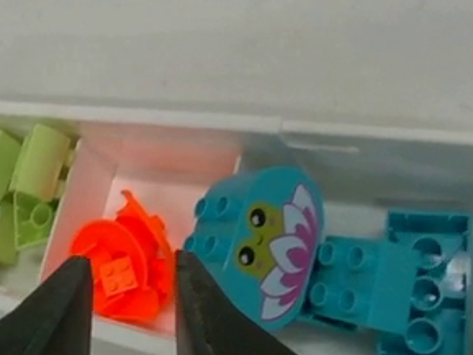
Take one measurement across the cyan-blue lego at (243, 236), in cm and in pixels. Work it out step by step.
Actual size ~ 4.8 cm
Edges: (196, 222), (315, 258)
Apparent size = sqrt((315 - 196)**2 + (258 - 222)**2) = 124 px
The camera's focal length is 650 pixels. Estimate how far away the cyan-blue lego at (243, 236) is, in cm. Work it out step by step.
Depth = focal length * actual size / apparent size = 650 * 4.8 / 124 = 25.2 cm
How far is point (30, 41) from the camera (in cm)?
41.8
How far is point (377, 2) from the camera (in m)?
0.32
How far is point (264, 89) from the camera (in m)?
0.33
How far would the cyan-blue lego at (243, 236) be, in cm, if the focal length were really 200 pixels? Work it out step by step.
Depth = focal length * actual size / apparent size = 200 * 4.8 / 124 = 7.7 cm
